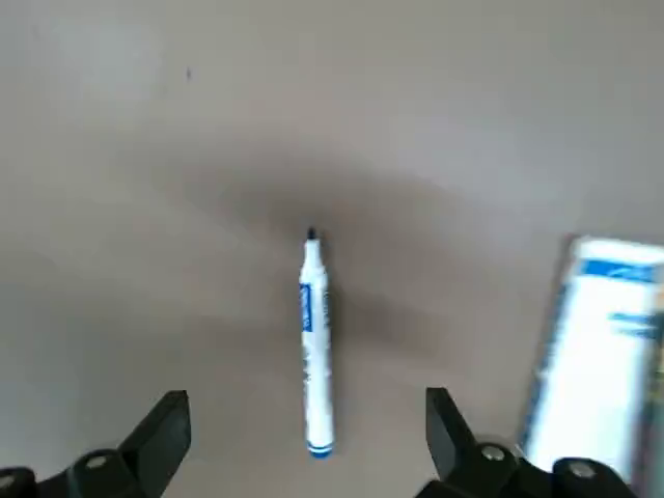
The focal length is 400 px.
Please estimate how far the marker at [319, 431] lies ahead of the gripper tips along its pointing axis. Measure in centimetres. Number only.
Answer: 7.7
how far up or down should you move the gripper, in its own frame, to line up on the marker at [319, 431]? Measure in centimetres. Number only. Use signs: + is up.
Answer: -6.2
